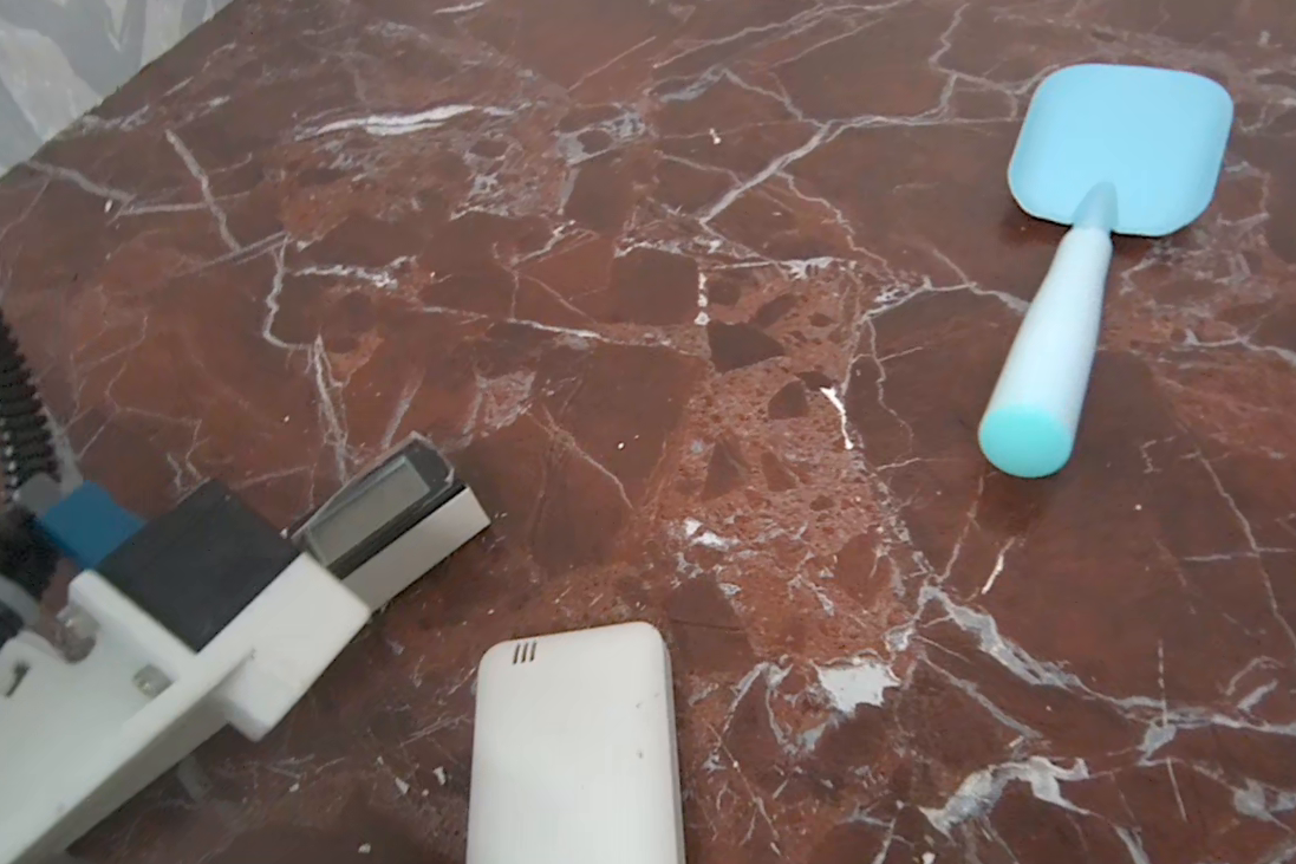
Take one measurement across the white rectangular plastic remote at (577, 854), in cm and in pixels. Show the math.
Actual size ≈ 5.5 cm
Endpoints: (467, 849), (683, 859)
Size in the image = √((683 - 467)² + (859 - 849)²) = 216 px
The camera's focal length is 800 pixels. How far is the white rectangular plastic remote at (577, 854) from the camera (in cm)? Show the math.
Distance from the camera = focal length · actual size / size in the image = 800 · 5.5 / 216 = 20.4 cm
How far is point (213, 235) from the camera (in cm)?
39.1
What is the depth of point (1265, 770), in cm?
19.6
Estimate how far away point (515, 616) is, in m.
0.252
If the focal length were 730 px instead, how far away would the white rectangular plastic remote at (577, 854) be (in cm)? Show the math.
Distance from the camera = focal length · actual size / size in the image = 730 · 5.5 / 216 = 18.6 cm
